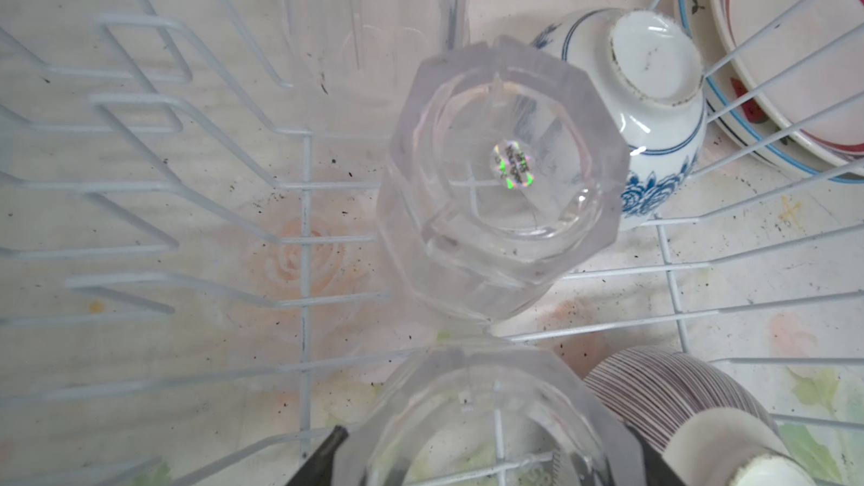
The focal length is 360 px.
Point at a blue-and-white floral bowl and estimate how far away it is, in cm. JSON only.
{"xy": [637, 56], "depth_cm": 15.9}
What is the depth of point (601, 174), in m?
0.100
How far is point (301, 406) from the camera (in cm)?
17.2
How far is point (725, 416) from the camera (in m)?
0.140
